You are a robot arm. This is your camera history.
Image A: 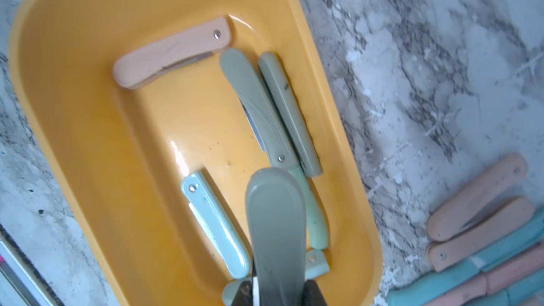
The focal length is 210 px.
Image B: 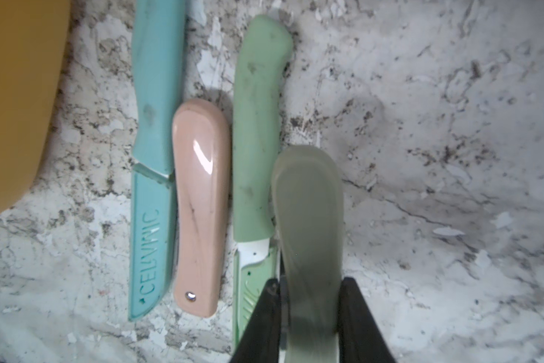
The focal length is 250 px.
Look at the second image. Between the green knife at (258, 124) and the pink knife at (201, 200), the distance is 4.0 cm.
